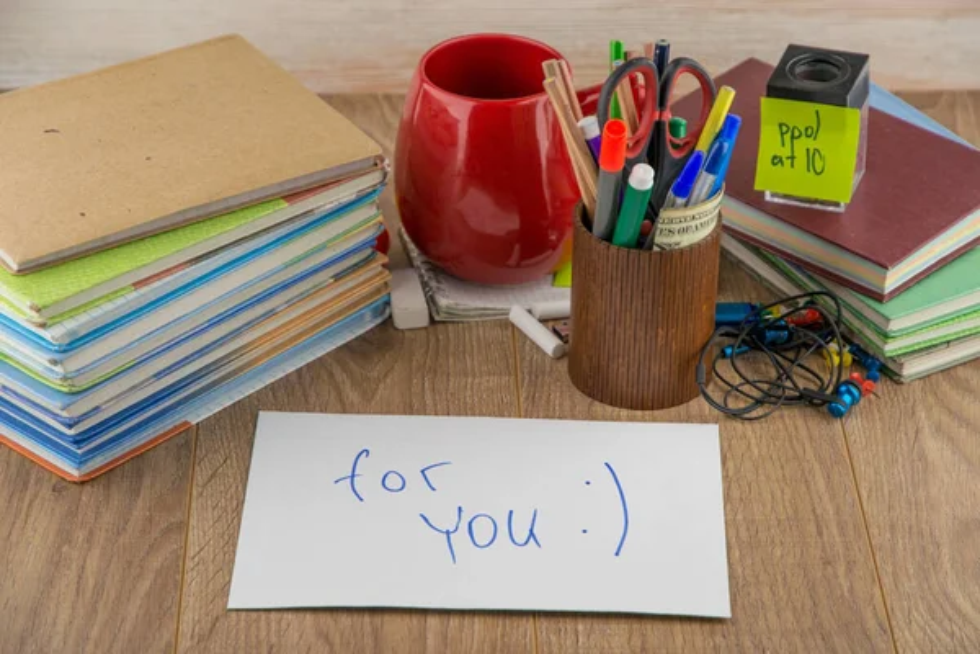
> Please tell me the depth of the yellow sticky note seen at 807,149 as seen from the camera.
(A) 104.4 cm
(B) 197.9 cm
(A) 104.4 cm
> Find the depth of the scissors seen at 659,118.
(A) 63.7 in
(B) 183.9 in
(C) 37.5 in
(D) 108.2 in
(C) 37.5 in
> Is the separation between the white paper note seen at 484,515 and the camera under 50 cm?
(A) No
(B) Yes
(A) No
